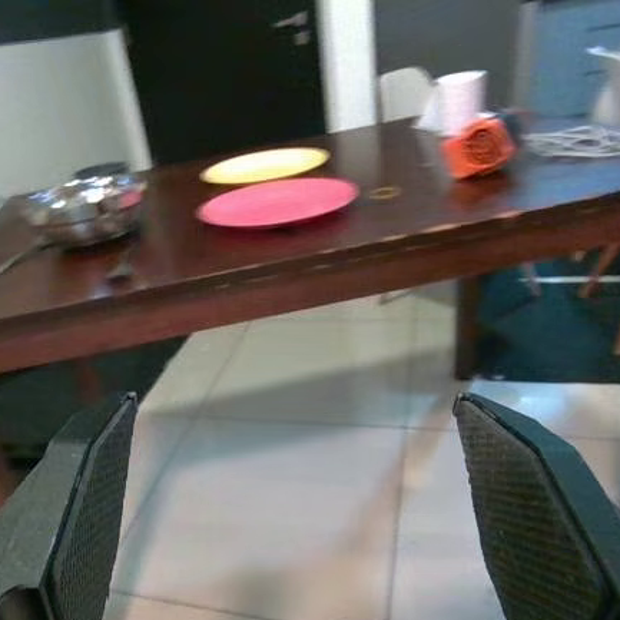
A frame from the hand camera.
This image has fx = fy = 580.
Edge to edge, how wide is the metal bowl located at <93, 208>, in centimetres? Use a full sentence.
The width across the metal bowl located at <93, 208> works out to 15.4 centimetres.
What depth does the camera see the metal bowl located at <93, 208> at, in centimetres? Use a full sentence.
Seen from the camera, the metal bowl located at <93, 208> lies at a depth of 74.6 centimetres.
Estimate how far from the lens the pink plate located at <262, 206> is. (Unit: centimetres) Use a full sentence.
The camera is separated from the pink plate located at <262, 206> by 79.9 centimetres.
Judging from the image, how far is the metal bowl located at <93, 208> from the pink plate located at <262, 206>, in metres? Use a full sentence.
The real-world distance between the metal bowl located at <93, 208> and the pink plate located at <262, 206> is approximately 0.227 metres.
